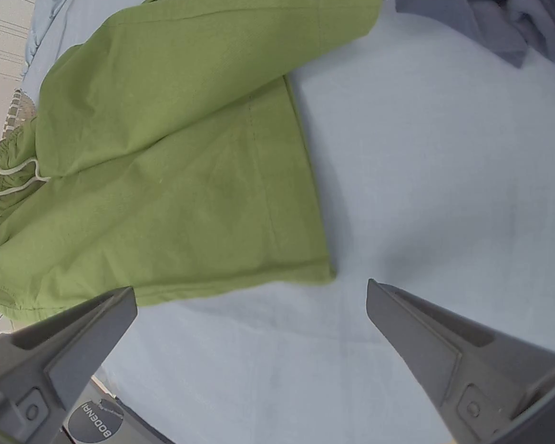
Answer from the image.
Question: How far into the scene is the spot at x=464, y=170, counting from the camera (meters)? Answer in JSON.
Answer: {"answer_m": 0.086}

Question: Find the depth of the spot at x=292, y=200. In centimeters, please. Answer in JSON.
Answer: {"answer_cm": 11.8}

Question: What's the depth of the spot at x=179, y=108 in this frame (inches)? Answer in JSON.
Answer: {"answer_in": 4.7}

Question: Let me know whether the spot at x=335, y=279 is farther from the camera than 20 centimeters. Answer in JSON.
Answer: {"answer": false}

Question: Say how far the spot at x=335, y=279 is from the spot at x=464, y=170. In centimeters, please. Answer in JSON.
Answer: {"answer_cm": 7.2}

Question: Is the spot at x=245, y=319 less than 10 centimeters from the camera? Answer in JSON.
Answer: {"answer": false}

